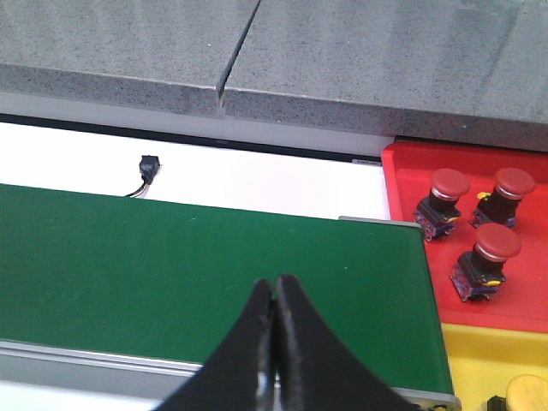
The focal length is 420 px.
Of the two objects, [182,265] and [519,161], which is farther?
[519,161]

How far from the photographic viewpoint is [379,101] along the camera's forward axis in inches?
19.45

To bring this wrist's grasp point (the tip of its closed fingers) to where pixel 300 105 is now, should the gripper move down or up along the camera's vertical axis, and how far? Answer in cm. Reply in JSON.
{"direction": "up", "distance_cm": 13.9}

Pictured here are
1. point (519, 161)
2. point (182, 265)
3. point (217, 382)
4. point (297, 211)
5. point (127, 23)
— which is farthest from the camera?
point (127, 23)

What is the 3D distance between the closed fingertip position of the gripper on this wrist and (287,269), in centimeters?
23.3

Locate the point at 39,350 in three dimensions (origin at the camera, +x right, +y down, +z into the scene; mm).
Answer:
(-160, 107, 294)

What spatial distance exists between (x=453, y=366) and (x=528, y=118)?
11.68 inches

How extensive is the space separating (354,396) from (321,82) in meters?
0.490

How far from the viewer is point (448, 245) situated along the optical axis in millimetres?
462

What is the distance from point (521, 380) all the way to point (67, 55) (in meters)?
0.575

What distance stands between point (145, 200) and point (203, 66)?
219 mm

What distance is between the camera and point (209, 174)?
1.739ft

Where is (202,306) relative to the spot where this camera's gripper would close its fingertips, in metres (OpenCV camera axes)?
(-0.055, 0.052, 0.203)

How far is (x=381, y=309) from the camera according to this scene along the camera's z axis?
12.85 inches

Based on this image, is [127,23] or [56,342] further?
[127,23]

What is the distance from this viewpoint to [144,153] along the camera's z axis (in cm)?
55.2

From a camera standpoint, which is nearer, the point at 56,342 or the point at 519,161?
the point at 56,342

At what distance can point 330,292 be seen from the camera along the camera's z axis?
0.335m

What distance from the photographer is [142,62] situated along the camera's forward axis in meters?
0.530

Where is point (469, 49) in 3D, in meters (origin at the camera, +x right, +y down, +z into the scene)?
(0.285, -0.210, 0.611)

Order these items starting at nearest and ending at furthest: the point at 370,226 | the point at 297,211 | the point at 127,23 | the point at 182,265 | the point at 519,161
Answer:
the point at 182,265
the point at 370,226
the point at 297,211
the point at 519,161
the point at 127,23

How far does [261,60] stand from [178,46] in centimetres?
11.4

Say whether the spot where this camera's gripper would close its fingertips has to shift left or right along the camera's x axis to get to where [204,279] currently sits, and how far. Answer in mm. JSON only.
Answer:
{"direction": "left", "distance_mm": 56}

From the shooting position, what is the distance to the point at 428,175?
0.546 meters

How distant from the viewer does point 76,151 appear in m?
0.549

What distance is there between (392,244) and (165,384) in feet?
0.707

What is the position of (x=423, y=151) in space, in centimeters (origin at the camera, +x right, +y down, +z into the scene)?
(19.1, -5.6, 53.2)
